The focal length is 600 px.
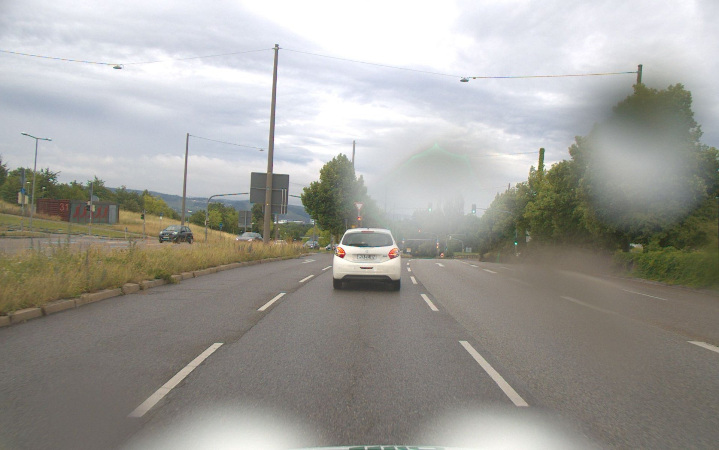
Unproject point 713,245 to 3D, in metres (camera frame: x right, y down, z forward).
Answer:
(13.44, 0.90, 23.34)

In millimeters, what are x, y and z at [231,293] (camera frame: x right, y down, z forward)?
(-2902, 1494, 13128)

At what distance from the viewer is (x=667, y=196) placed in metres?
29.5

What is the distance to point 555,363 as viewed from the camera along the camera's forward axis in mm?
6840

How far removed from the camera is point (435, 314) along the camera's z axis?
10.5 meters

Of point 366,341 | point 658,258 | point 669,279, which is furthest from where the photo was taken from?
point 658,258

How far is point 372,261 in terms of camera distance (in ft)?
45.7

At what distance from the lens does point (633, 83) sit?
3189 centimetres

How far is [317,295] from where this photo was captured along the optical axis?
42.5 feet

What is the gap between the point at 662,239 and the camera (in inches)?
1163

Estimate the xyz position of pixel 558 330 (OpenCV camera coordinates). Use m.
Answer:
(2.88, 1.55, 9.00)

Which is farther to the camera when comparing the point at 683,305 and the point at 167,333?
the point at 683,305

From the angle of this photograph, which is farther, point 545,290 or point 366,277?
point 545,290

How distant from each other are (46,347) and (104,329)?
129 centimetres

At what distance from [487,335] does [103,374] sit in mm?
5018

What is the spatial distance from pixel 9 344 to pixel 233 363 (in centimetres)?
300

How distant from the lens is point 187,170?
69302mm

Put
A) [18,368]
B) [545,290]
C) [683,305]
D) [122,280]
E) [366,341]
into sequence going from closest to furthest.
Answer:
[18,368] < [366,341] < [122,280] < [683,305] < [545,290]

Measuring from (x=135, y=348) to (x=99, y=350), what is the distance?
1.33 ft

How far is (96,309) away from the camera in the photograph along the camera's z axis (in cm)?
1021

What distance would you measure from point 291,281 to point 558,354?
10279 millimetres

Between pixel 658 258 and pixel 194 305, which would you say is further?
pixel 658 258

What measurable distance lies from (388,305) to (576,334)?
385 centimetres
